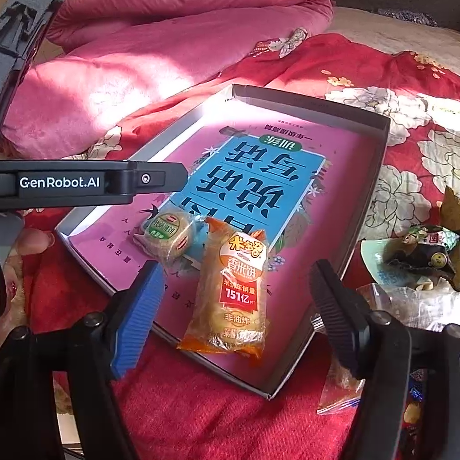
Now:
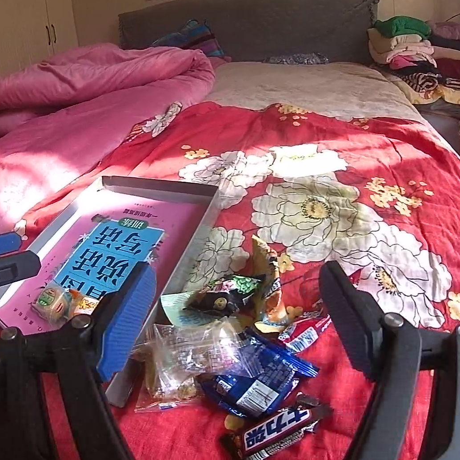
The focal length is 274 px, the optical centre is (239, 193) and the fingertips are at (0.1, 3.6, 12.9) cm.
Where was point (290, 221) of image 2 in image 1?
out of view
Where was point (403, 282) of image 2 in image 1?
out of view
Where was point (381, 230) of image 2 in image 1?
out of view
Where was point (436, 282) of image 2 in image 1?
out of view
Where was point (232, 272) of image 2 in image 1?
[418, 221]
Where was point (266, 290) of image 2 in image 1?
out of view
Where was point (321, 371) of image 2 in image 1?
out of view
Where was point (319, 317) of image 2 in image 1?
out of view
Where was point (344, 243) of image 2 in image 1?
out of view
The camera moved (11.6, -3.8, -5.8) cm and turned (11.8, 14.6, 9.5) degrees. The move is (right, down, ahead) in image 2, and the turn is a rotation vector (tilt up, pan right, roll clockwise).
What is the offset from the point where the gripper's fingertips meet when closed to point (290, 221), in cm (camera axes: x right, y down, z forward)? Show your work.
Same point in image 1: out of view, so can't triangulate
Depth ~ 34.8 cm
Right of the camera = (x - centre x) * depth / focal length = (290 - 239) * 34.8 / 274 = 6.5 cm
Down from the camera = (y - centre y) * depth / focal length = (221 - 193) * 34.8 / 274 = 3.6 cm
Offset = (right, down, depth) - fingertips = (6.5, 3.6, 34.8) - (0.1, 3.6, 12.9) = (6.4, 0.0, 21.9) cm
Between the fingers? no
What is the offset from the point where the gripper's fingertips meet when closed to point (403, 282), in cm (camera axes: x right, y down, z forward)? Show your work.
Same point in image 1: out of view, so can't triangulate
Depth ~ 23.4 cm
Right of the camera ~ 16.9 cm
Down from the camera ~ 9.2 cm
Offset = (right, down, depth) - fingertips = (16.9, 9.2, 23.4) - (0.1, 3.6, 12.9) = (16.8, 5.6, 10.5) cm
Between the fingers? no
